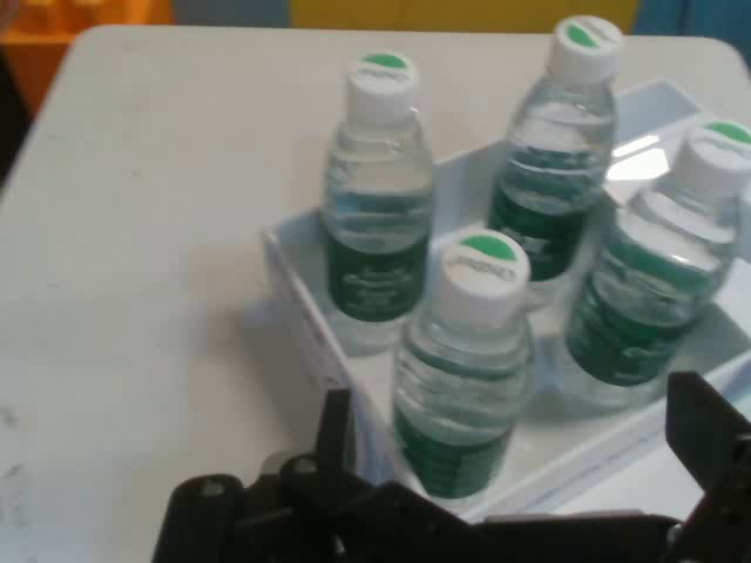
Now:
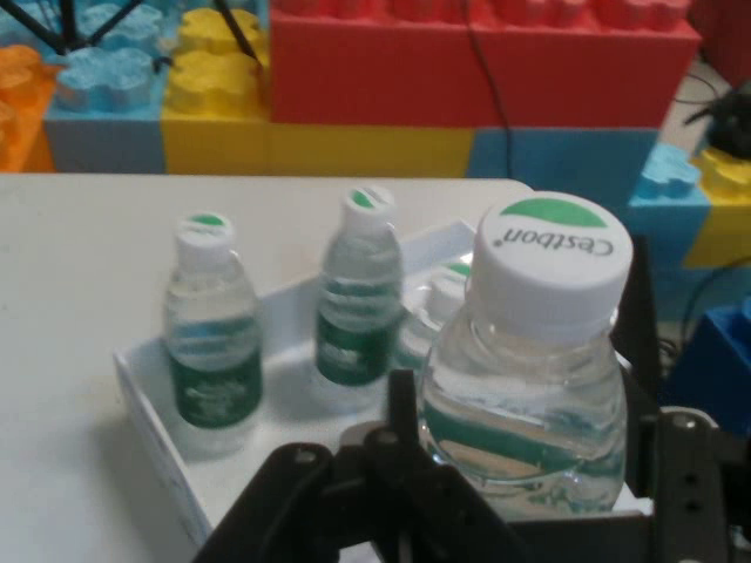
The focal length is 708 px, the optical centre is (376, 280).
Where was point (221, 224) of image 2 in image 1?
[403, 66]
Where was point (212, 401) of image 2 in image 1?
[375, 290]
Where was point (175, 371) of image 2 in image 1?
[332, 252]
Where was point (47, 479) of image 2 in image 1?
[188, 363]
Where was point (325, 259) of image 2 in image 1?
[512, 121]
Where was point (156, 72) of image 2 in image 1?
out of view
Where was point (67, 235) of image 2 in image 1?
[196, 94]
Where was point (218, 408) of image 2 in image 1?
[381, 299]
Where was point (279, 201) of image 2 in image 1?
[428, 59]
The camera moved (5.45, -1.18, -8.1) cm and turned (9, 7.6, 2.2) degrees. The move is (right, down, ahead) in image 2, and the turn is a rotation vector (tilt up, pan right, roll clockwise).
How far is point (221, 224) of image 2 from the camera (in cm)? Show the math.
In image 1: (403, 66)
Lens distortion: small
With the camera's turn undone = (403, 66) rotated by (-9, -7.6, -2.2) degrees = (303, 183)
Parallax in x = 303 - 221 = 82 px
Pixels from centre = 303 - 376 = -73 px
Depth = (focal length * move right - pixels from centre * move ahead) / parallax = (708 * 5.45 - (-73) * (-8.1)) / 82 = (3858.6 - 591.3) / 82 = 3267.3 / 82 = 39.8 cm
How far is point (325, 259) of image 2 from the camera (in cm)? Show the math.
In image 1: (512, 121)
Lens distortion: small
With the camera's turn undone = (512, 121) rotated by (-9, -7.6, -2.2) degrees = (411, 233)
Parallax in x = 411 - 325 = 86 px
Pixels from centre = 411 - 376 = 35 px
Depth = (focal length * move right - pixels from centre * move ahead) / parallax = (708 * 5.45 - 35 * (-8.1)) / 86 = (3858.6 - (-283.5)) / 86 = 4142.1 / 86 = 48.2 cm
